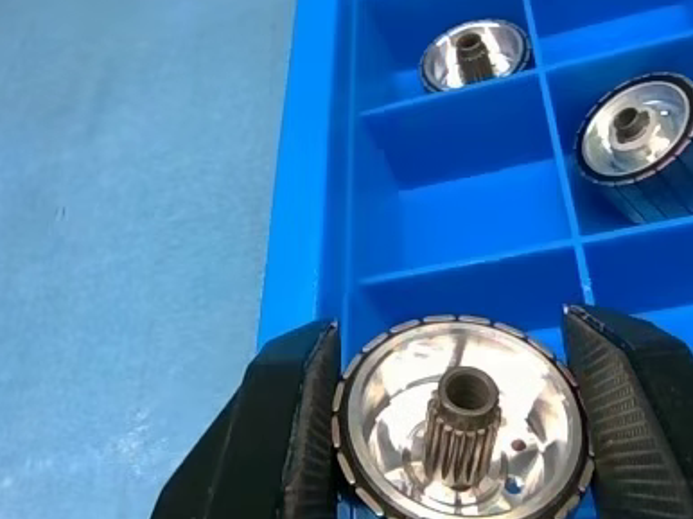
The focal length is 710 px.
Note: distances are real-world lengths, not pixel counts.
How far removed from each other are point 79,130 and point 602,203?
0.774 feet

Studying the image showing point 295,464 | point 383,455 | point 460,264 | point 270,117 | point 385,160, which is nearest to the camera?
point 295,464

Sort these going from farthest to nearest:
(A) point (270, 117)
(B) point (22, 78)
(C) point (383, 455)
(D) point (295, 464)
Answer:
(B) point (22, 78) > (A) point (270, 117) > (C) point (383, 455) > (D) point (295, 464)

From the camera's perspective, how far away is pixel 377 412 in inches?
3.96

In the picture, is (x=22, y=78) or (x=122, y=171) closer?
(x=122, y=171)

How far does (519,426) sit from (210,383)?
5.46 inches

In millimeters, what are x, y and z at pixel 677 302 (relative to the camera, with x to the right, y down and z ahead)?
(77, 10, 161)

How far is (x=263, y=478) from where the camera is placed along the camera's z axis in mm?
71

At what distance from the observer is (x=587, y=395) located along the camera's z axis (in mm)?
97

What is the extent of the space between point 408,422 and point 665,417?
0.037 m

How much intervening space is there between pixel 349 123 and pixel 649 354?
119mm

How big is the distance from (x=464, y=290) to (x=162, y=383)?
4.41 inches

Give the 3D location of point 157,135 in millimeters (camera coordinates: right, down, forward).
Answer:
(-79, -52, 299)

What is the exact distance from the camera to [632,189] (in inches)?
6.41

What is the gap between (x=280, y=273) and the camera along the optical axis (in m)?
0.150

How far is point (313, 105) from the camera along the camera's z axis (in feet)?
0.591

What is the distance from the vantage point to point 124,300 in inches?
9.87

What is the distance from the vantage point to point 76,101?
0.336m

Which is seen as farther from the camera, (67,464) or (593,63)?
(67,464)

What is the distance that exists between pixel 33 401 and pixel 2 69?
8.57 inches

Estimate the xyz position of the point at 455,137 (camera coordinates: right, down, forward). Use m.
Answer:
(0.031, -0.034, 0.199)

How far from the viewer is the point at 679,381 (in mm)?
78

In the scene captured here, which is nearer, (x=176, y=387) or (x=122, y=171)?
(x=176, y=387)
